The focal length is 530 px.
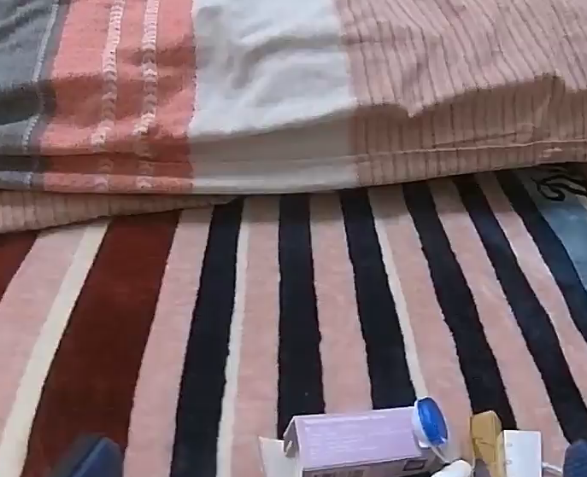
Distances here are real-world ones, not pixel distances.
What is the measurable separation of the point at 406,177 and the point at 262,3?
251 mm

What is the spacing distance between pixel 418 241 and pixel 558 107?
0.726 ft

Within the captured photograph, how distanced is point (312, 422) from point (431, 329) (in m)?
0.153

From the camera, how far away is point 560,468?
0.965 ft

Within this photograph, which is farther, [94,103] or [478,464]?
[94,103]

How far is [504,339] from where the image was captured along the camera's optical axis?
40.3 cm

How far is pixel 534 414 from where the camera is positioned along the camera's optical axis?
0.340 meters

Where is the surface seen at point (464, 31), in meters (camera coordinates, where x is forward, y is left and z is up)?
(0.529, -0.184, 0.235)

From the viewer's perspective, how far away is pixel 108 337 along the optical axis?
0.396 meters

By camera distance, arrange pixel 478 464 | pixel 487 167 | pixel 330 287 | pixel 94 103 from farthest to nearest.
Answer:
1. pixel 487 167
2. pixel 94 103
3. pixel 330 287
4. pixel 478 464

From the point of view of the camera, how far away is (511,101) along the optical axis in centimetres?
50.9

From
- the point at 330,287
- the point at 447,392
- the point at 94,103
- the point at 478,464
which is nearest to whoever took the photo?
the point at 478,464

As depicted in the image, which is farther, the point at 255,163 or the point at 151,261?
the point at 255,163

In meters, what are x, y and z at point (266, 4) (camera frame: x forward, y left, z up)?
(0.544, 0.035, 0.261)

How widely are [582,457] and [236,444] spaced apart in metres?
0.265

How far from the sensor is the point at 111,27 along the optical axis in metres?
0.526

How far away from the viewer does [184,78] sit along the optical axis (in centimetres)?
51.8

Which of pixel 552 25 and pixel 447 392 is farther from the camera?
pixel 552 25

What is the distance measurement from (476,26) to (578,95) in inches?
5.41

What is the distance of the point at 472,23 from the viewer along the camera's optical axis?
530mm

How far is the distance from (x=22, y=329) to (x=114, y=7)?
374 mm

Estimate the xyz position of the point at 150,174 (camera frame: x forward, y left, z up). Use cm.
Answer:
(51.1, 14.3, 6.5)

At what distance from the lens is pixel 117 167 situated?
0.503 m
